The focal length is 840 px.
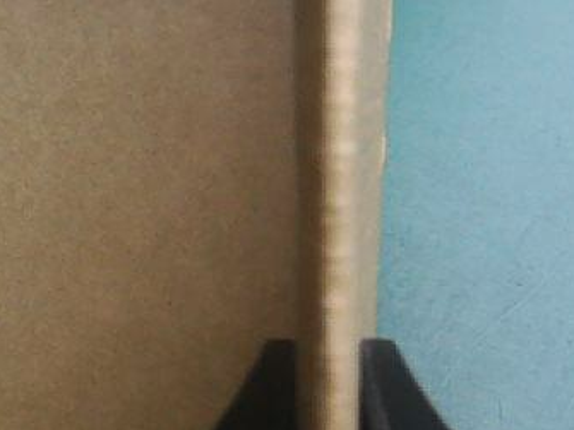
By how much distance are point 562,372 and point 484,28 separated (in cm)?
16.8

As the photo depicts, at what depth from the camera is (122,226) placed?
18.6cm

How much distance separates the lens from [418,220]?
38.4cm

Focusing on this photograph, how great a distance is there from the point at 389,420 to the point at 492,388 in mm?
281

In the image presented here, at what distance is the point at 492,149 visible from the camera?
39.3 cm

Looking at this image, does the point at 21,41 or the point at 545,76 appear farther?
the point at 545,76

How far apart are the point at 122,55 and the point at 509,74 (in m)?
0.269

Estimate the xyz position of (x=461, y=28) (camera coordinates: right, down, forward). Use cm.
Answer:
(8.6, -9.2, 41.1)

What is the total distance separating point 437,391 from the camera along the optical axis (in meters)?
0.361

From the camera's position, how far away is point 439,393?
36.1 centimetres

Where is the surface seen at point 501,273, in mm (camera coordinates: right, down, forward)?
(95, 26, 375)

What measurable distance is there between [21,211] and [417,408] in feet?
0.388

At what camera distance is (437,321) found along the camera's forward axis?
0.370 m

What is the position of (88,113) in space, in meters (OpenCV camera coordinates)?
(-0.042, -0.022, 0.181)

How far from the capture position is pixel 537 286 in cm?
37.3

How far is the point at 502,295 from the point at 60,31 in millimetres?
252

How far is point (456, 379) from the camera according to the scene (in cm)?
36.3

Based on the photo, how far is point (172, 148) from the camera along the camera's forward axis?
0.181 meters

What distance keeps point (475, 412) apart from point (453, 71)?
160 mm
